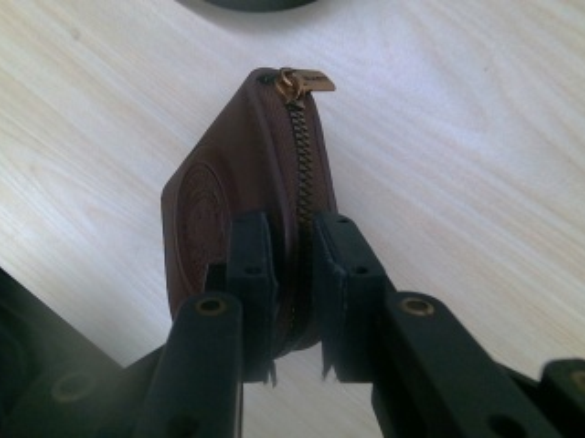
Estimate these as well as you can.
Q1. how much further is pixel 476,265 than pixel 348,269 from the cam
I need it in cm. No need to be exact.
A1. Close to 14cm.

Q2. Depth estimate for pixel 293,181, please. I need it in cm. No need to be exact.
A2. The camera is 11cm from pixel 293,181.

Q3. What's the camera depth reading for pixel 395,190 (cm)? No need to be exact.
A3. Pixel 395,190 sits about 21cm away.

